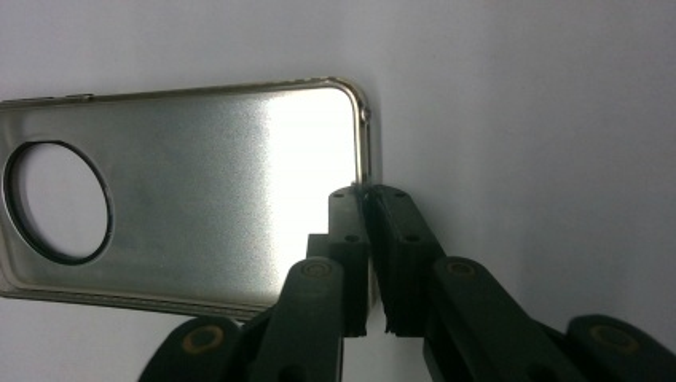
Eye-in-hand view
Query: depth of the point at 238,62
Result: From where the picture was taken, the point at 238,62 is about 114 mm away.
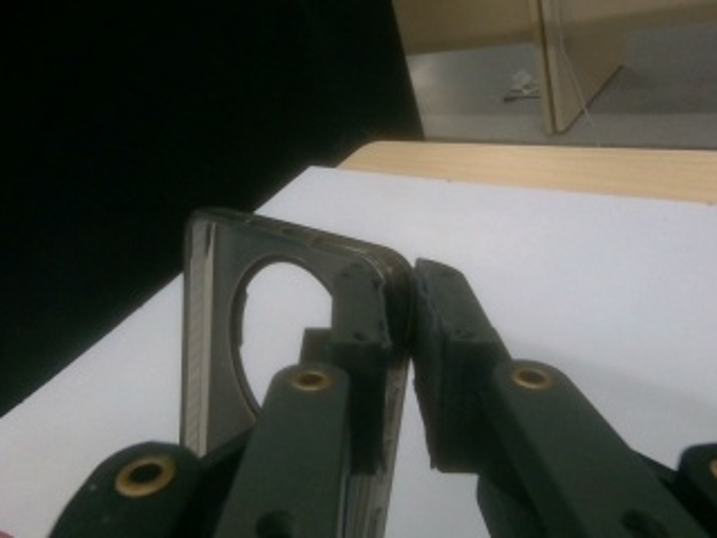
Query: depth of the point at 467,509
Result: From where the picture was taken, the point at 467,509 is about 217 mm away.
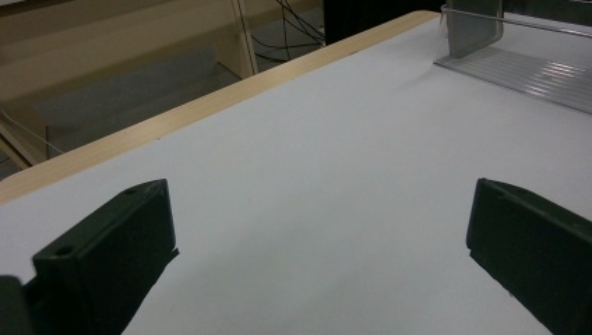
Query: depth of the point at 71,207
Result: From where the picture was taken, the point at 71,207 is about 296 mm away.
